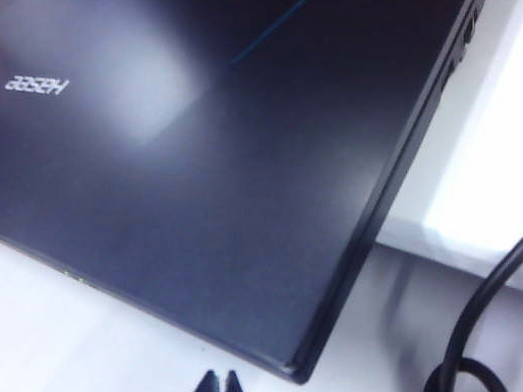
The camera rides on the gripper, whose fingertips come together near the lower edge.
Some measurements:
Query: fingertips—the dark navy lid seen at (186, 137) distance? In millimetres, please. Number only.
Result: 95
